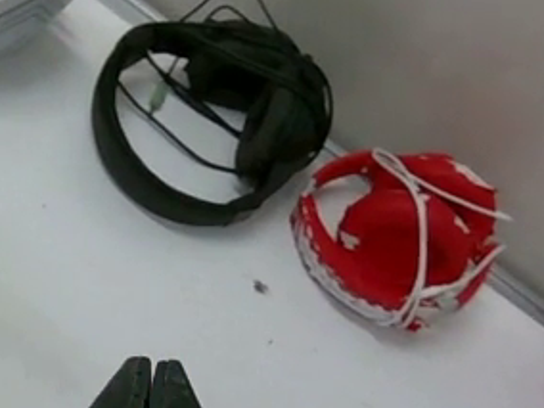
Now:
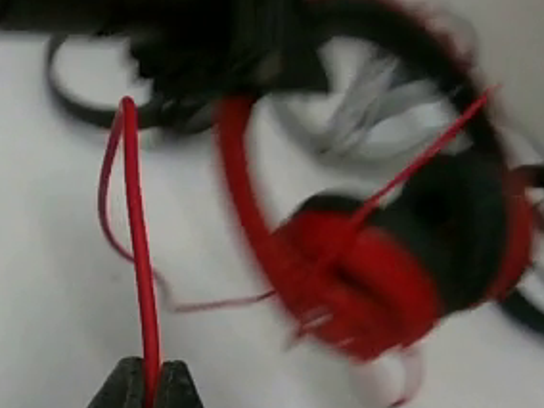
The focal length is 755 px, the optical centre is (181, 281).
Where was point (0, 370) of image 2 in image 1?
out of view
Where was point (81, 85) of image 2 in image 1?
out of view
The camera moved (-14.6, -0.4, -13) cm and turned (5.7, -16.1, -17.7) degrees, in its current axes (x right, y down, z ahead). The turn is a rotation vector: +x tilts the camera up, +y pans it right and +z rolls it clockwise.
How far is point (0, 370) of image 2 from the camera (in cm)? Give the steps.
In image 1: out of view, so can't triangulate
Depth ≈ 51.0 cm
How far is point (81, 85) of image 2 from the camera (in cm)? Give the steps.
In image 1: out of view, so can't triangulate
Depth ≈ 65.0 cm
